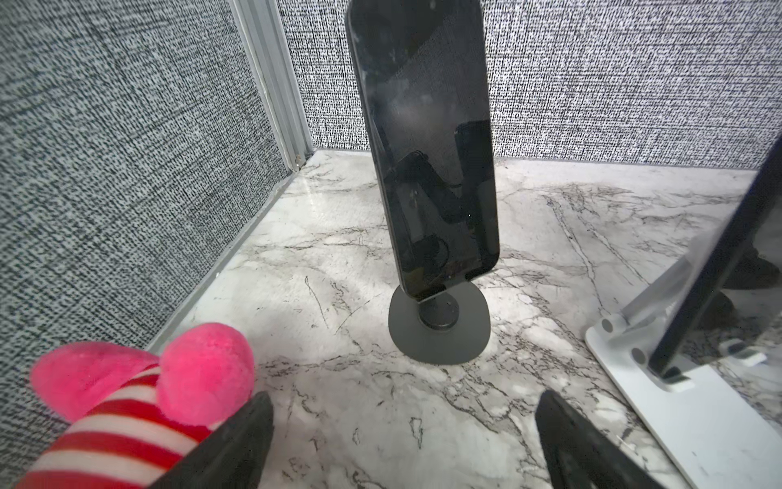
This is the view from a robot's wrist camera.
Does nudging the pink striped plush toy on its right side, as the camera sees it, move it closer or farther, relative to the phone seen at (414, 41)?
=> farther
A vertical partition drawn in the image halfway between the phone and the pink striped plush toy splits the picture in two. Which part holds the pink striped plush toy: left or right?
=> left
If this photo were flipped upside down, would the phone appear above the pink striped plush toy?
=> no
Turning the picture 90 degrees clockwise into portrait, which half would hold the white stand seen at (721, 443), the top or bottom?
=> bottom
